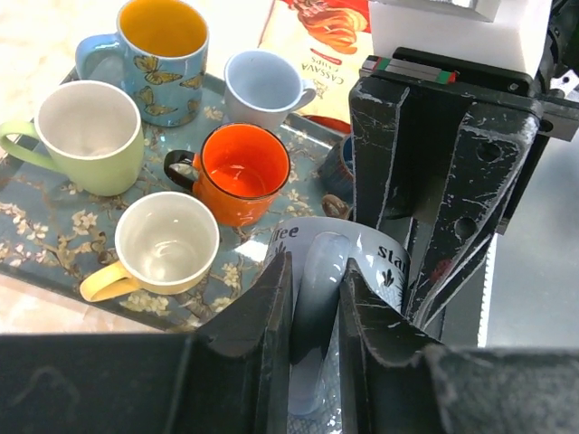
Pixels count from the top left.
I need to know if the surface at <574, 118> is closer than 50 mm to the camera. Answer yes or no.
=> No
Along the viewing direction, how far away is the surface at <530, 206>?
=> About 596 mm from the camera.
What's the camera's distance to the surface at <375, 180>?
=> Somewhere near 158 mm.
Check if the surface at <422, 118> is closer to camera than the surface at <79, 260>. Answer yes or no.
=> Yes
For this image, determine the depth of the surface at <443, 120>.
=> Looks like 141 mm.
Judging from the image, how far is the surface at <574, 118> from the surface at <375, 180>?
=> About 71 mm, straight-line.
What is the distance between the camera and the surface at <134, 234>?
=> I'd estimate 348 mm.
